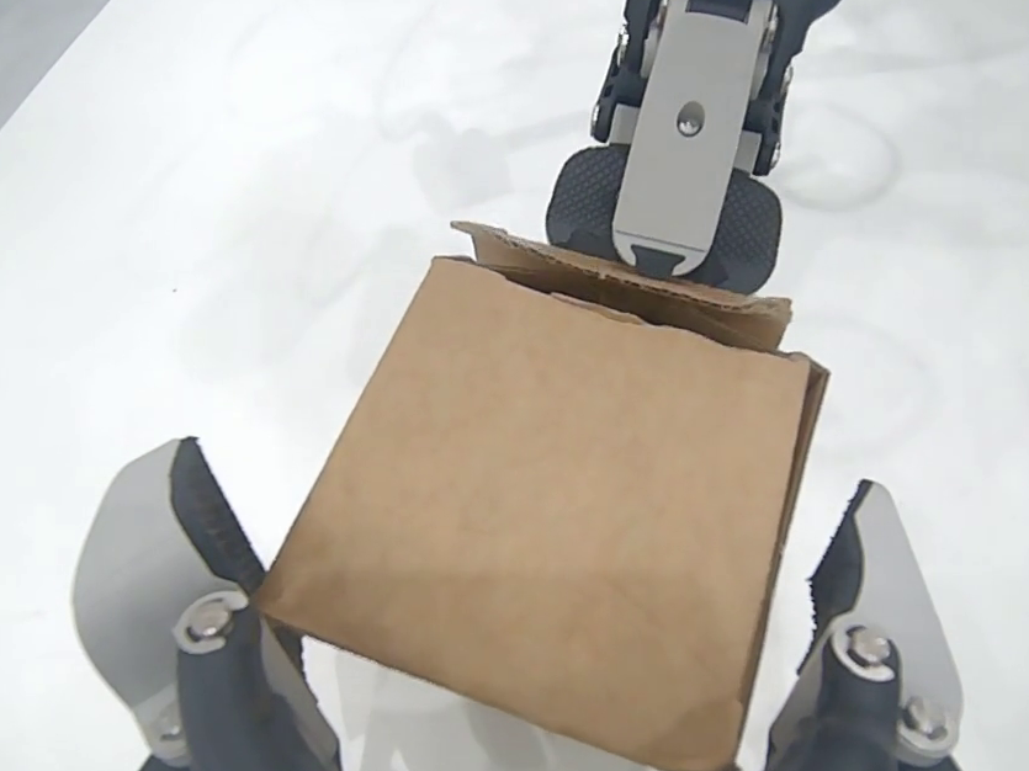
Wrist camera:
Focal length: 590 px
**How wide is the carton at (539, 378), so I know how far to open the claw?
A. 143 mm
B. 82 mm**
B

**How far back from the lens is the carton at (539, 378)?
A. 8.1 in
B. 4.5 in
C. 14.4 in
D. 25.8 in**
B

